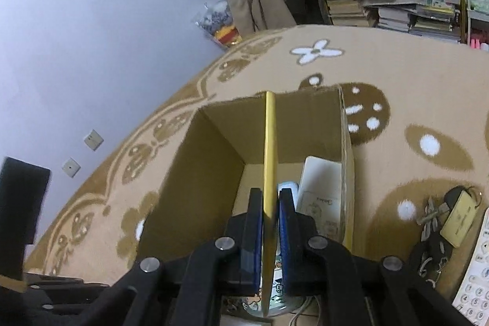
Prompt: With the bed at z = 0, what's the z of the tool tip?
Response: I'd estimate 0.115 m.

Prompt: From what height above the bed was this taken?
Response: It's 0.227 m up.

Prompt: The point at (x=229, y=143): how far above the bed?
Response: It's 0.048 m up.

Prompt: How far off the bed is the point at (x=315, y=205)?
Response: Its height is 0.035 m.

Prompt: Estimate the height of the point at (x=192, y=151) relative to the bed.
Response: Its height is 0.091 m.

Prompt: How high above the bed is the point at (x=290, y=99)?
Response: Its height is 0.100 m.

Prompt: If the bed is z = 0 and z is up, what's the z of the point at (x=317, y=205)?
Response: It's 0.034 m up.

